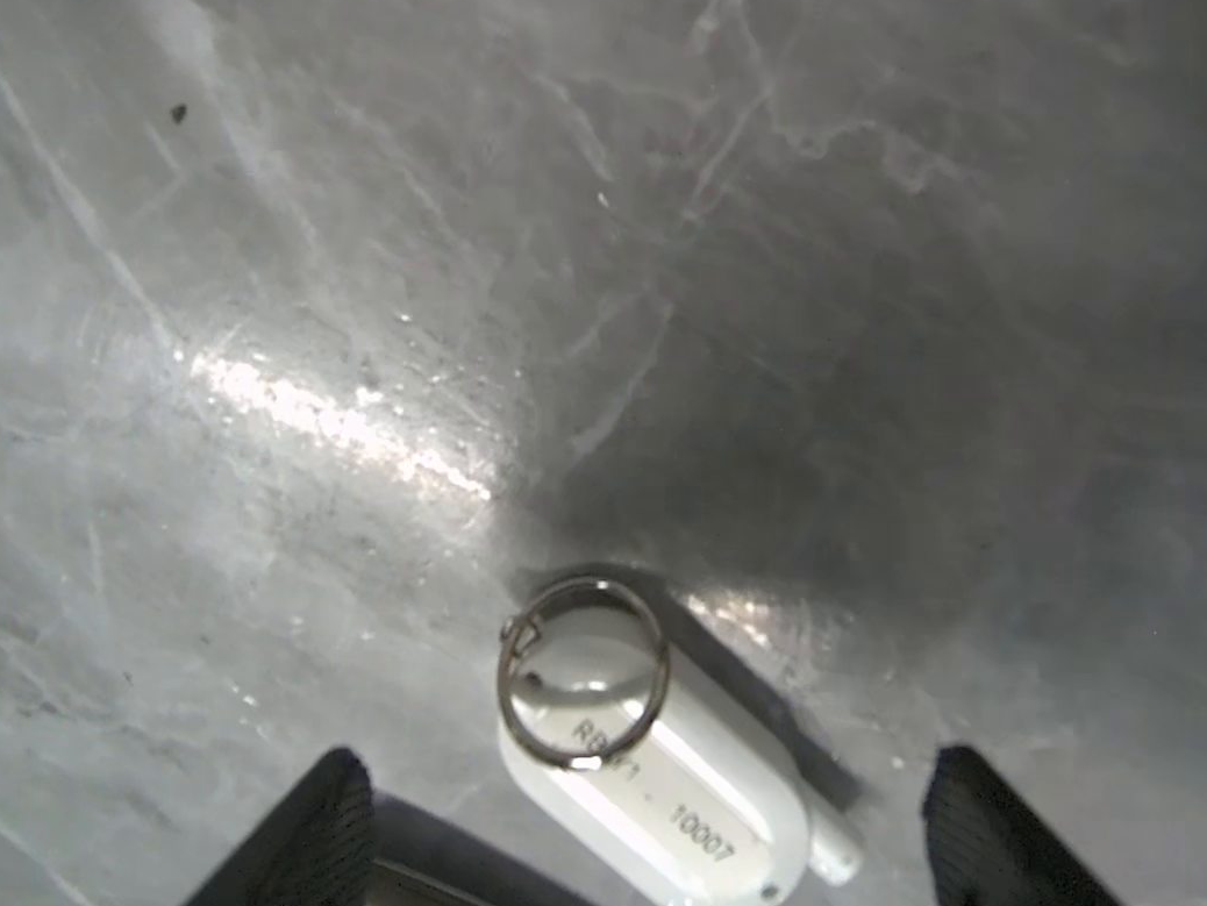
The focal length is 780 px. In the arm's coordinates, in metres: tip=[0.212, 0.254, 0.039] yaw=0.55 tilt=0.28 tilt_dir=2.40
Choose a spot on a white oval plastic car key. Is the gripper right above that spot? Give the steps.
White oval plastic car key: pixel (680, 817)
Spot straight below the gripper: (638, 679)
Gap right in the picture ≈ 0.006 m
Gap up in the picture ≈ -0.019 m
Picture right, in the arm's axes = (cos(yaw), sin(yaw)) = (cos(0.55), sin(0.55)) = (0.853, 0.523)
Picture up, in the arm's axes = (-sin(yaw), cos(yaw)) = (-0.523, 0.853)
Move = gap right × picture right + gap up × picture up = 0.006 × (0.853, 0.523) + (-0.019) × (-0.523, 0.853) = (0.015, -0.013) m
Goal = tip + move = (0.212, 0.254) + (0.015, -0.013) = (0.227, 0.241) m
Distance to move = √(0.015² + (-0.013)²) = 0.01985 m
Lined up (within 0.02 m)? 0.01985 < 0.02, so yes
